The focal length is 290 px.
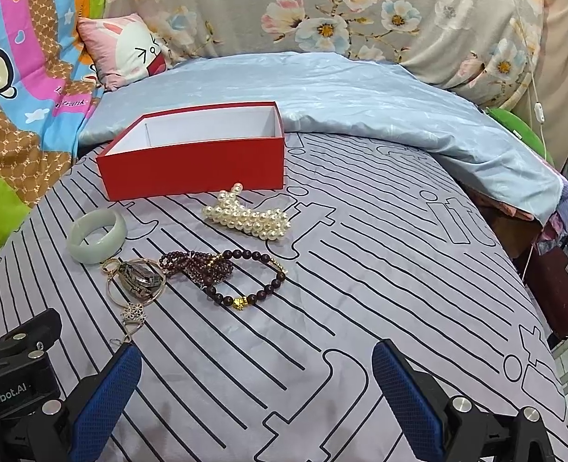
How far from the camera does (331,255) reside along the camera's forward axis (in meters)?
0.263

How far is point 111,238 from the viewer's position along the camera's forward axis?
0.831 ft

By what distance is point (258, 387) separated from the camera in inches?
6.59

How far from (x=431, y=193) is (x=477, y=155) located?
242mm

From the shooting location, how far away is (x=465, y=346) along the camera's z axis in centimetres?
18.8

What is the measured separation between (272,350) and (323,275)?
0.083 m

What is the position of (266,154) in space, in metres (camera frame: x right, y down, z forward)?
(-0.019, -0.086, 0.315)

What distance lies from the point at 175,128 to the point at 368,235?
0.368 meters

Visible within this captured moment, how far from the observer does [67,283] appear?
0.225 metres

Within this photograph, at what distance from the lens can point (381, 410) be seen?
0.155 meters

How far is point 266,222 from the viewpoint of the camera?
0.887 feet

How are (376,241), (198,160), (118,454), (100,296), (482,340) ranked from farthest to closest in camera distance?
(198,160), (376,241), (100,296), (482,340), (118,454)

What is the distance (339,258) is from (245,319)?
4.10 inches

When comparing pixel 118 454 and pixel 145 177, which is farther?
pixel 145 177

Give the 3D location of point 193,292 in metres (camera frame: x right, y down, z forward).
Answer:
(-0.076, 0.050, 0.228)

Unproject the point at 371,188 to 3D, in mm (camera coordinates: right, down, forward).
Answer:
(113, -55, 355)

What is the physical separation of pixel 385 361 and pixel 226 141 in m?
0.269

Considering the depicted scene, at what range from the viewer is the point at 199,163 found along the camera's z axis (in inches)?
12.37

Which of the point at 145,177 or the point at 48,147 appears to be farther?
the point at 48,147

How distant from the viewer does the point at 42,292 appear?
8.36 inches

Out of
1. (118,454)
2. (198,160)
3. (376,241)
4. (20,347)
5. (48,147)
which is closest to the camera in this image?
(20,347)

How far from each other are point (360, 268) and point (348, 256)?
1.7 cm
